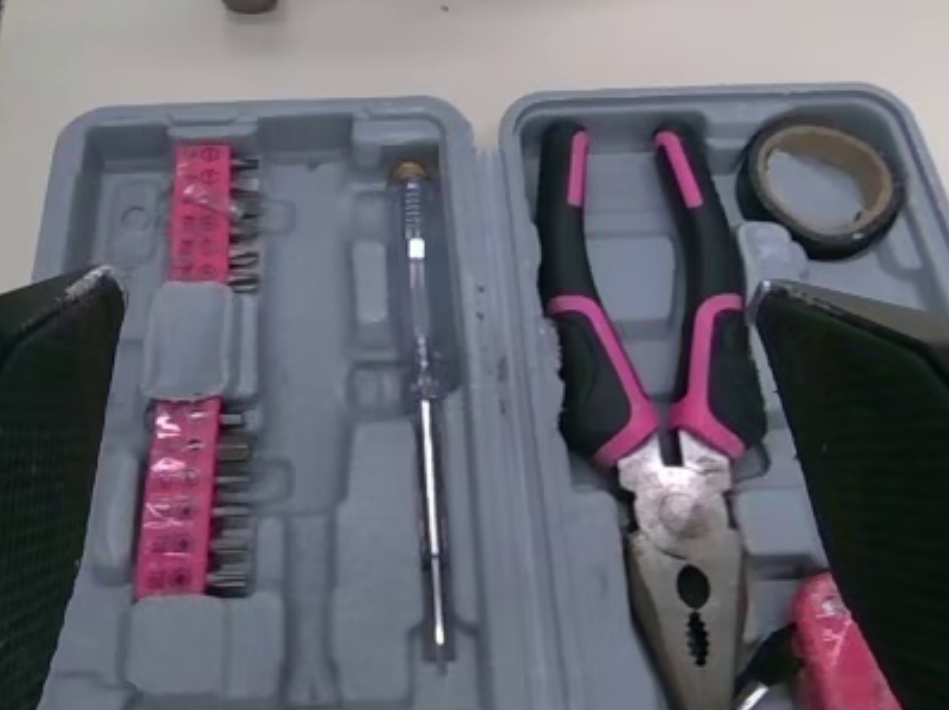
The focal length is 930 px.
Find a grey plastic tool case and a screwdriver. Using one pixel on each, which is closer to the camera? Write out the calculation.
Grey plastic tool case: at (294, 694), depth ~ 20.5 cm
Screwdriver: at (411, 182), depth ~ 26.0 cm
Comparison: 20.5 < 26.0
Answer: grey plastic tool case
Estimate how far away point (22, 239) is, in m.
0.274
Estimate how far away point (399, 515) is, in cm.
21.4
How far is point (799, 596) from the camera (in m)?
0.207
